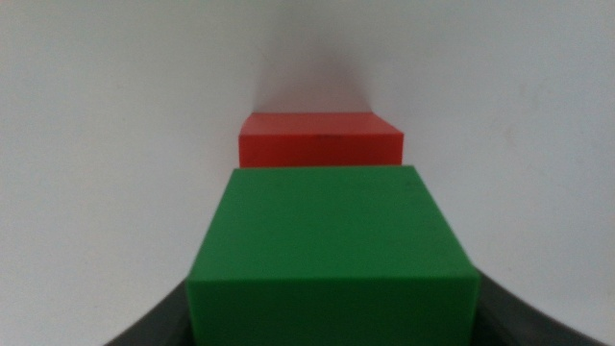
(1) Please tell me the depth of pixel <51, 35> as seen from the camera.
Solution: Maybe 16.3 cm.
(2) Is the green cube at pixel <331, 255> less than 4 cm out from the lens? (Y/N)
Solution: N
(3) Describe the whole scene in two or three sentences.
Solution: A green block fills the lower middle of the view, with dark shapes that look like gripper fingers on either side of it. Just beyond it is a red block, partly covered by the green one. The background is a plain, pale grey surface with a soft shadow.
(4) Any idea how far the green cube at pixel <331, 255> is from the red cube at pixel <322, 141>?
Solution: ~5.4 cm
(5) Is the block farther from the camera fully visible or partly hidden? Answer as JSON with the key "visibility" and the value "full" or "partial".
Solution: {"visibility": "partial"}
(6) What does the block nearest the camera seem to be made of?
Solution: It seems to be made of smooth plastic or painted wood.
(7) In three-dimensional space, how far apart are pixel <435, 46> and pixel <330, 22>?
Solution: About 4.2 cm.
